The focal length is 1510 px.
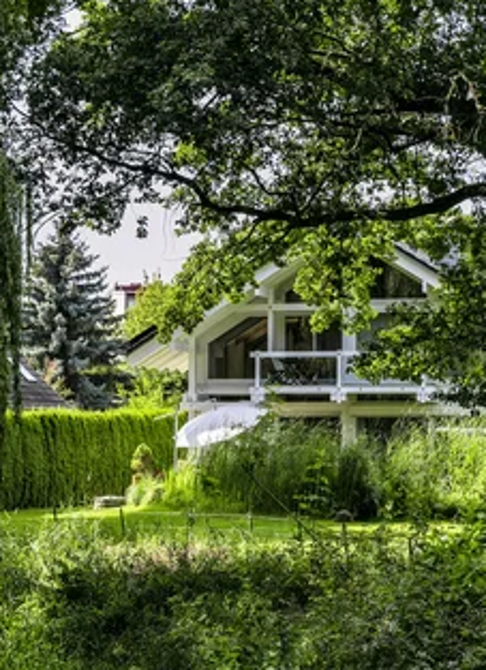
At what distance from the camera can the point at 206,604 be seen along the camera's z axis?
479 inches

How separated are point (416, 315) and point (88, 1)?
4774 millimetres

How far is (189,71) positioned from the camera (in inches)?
503

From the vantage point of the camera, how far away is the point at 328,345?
36144mm

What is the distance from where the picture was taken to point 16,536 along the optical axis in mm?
16412

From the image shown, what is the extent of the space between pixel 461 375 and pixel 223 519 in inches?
176

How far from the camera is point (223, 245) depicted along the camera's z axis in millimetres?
17589

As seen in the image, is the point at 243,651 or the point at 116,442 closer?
the point at 243,651

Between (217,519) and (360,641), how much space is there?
11.5 metres

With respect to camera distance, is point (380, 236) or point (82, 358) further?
point (82, 358)

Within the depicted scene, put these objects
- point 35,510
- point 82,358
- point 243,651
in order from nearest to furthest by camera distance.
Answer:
point 243,651 → point 35,510 → point 82,358

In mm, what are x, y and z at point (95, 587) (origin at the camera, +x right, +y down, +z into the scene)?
(-1361, 2330, 13846)

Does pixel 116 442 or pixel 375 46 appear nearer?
pixel 375 46

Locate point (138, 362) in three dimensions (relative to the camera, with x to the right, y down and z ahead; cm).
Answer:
(-287, 76, 4115)

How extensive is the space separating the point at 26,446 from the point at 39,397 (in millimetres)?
6042

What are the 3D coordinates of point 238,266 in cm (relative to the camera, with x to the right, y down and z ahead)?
(-5, -80, 1772)

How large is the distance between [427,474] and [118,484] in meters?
13.0

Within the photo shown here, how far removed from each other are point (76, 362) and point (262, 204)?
99.0 ft

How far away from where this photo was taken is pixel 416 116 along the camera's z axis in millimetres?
14584

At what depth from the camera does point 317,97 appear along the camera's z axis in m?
14.4

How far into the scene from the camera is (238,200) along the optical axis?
641 inches

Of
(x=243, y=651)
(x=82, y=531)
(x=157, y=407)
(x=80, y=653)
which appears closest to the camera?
(x=243, y=651)

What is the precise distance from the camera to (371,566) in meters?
8.68
